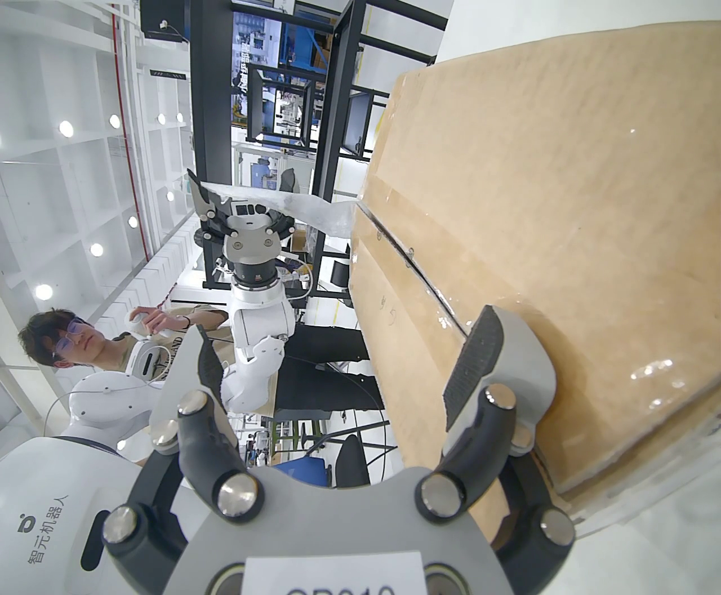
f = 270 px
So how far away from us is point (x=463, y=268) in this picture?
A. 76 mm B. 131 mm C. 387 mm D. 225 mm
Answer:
B
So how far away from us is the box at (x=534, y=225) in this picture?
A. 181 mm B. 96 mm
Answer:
B
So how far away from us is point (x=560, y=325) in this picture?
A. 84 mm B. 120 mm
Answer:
A
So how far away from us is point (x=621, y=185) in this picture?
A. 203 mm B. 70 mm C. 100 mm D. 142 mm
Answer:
B
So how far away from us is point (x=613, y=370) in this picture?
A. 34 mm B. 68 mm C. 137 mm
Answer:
B
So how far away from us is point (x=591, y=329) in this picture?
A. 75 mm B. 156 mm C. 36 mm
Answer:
A
